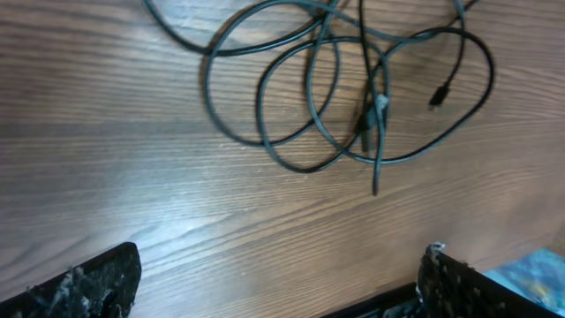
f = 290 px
The distance from the camera to pixel 500,282 comes out to 36.0 inches.
Pixel 403,287 appears at a camera distance of 19.3 inches.
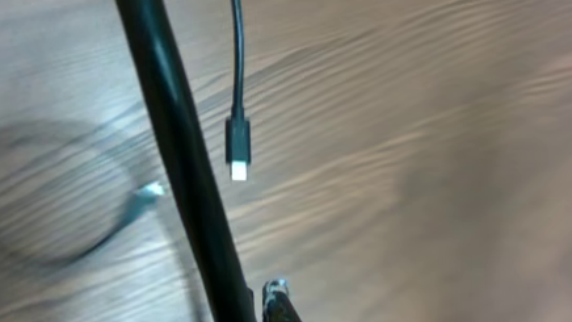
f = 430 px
The distance from the camera to pixel 512,105 comes out to 22.6 inches.
Pixel 114,251 appears at a camera distance of 13.9 inches.
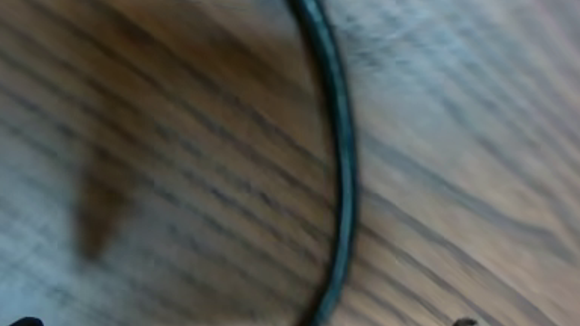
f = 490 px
The distance from the camera to pixel 490,201 comes out to 4.7 inches.
Pixel 163,115 appears at a camera distance of 3.8 inches.
